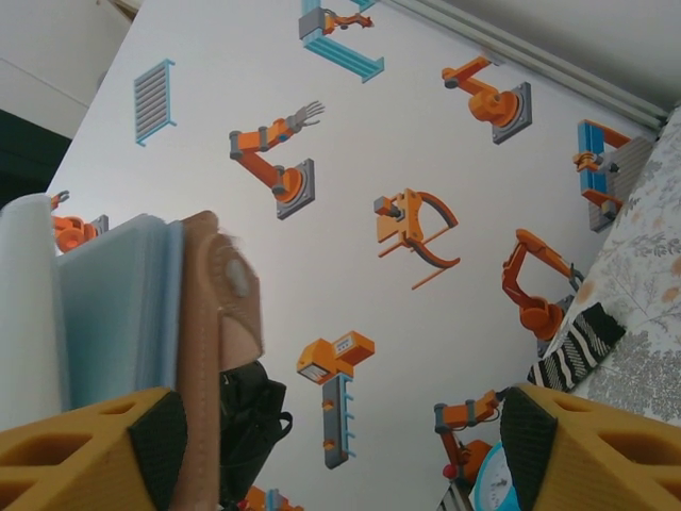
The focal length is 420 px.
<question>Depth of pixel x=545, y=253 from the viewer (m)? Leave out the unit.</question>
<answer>0.753</answer>
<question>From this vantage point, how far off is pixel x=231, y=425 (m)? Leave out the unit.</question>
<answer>0.323</answer>
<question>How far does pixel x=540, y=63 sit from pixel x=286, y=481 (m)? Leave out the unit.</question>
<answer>0.884</answer>
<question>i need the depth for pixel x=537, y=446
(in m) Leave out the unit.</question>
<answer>0.079</answer>
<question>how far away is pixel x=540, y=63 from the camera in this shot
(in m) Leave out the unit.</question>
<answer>0.750</answer>
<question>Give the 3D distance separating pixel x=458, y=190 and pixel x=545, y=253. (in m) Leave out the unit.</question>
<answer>0.194</answer>
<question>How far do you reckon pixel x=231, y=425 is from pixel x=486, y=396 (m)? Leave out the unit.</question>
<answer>0.561</answer>
